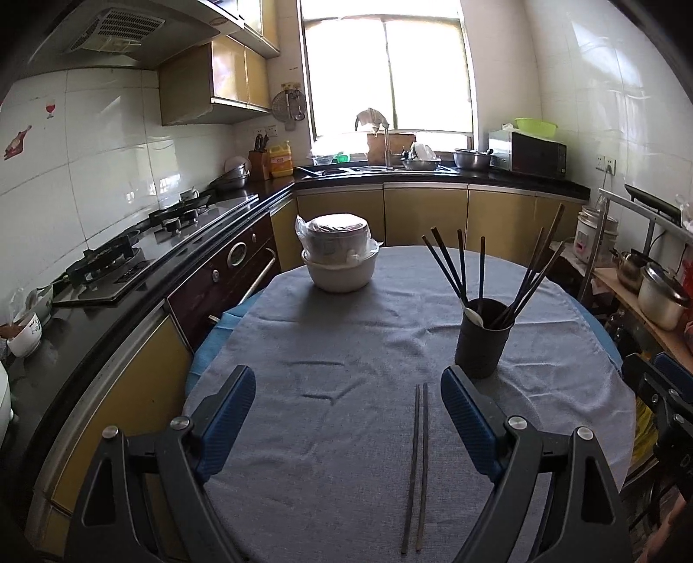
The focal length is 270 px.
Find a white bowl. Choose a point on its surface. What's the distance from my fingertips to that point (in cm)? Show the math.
Where the fingertips would meet: at (345, 366), depth ~ 13.1 cm
White bowl: at (333, 278), depth ~ 57.9 cm
Forward = object depth - fingertip depth = 57.9 - 13.1 = 44.8 cm
Right of the fingertips ~ -2.8 cm
Down from the fingertips ~ -7.5 cm
Total distance = sqrt(forward**2 + right**2 + down**2) = sqrt(44.8**2 + (-2.8)**2 + (-7.5)**2) = 45.5 cm
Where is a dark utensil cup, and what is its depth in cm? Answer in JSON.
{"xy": [480, 347], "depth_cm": 33.8}
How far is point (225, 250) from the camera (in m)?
0.62
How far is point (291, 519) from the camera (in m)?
0.22
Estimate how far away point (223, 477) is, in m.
0.26
